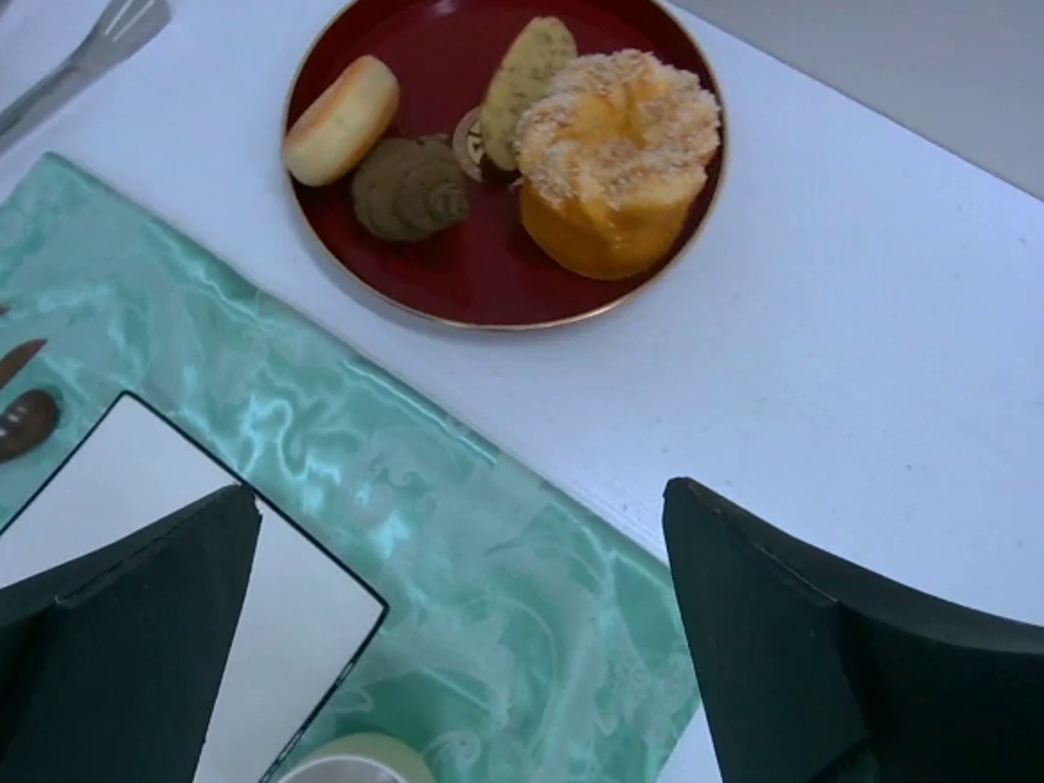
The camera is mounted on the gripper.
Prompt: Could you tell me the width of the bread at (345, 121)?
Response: Approximately 4.4cm.

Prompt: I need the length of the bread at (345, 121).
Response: Approximately 9.0cm.

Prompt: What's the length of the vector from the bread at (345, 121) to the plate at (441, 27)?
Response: Approximately 16.3cm.

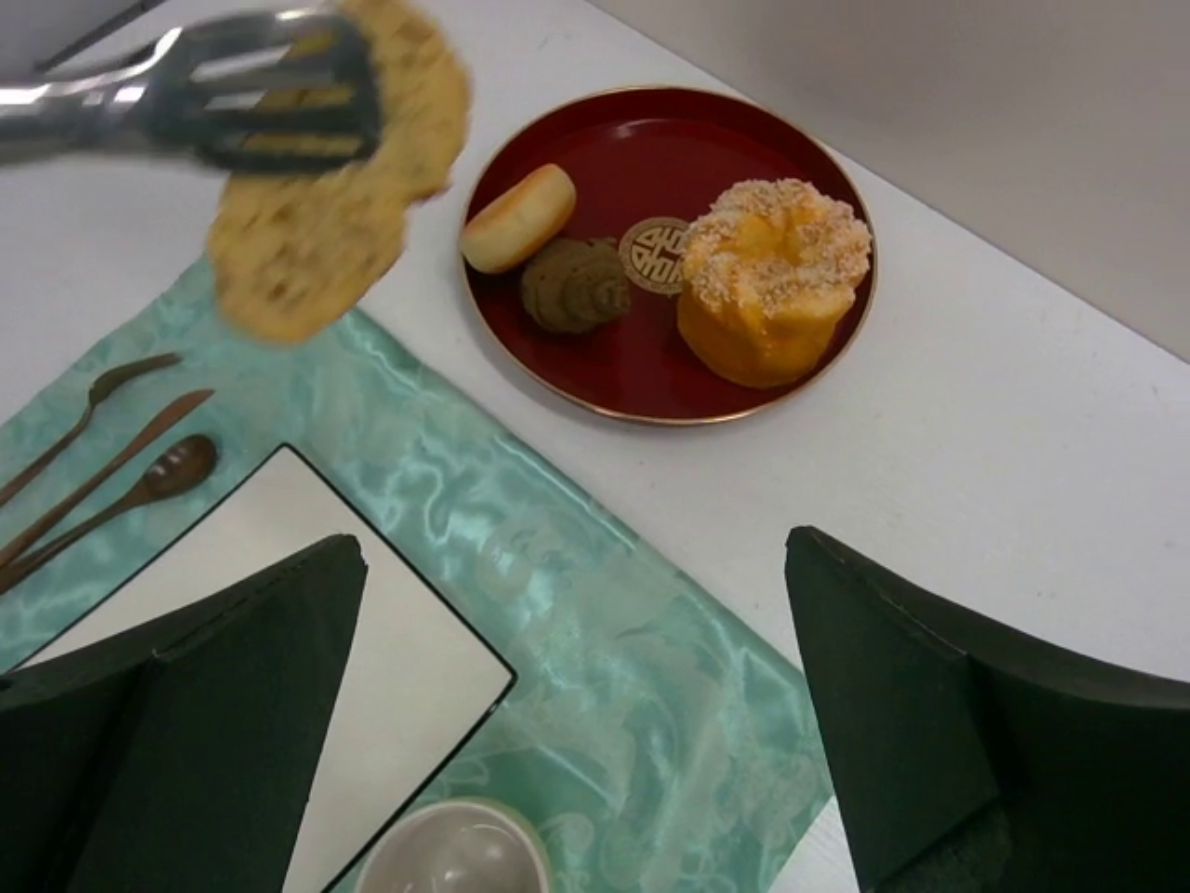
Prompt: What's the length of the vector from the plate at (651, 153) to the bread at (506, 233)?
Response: Approximately 18.5cm.

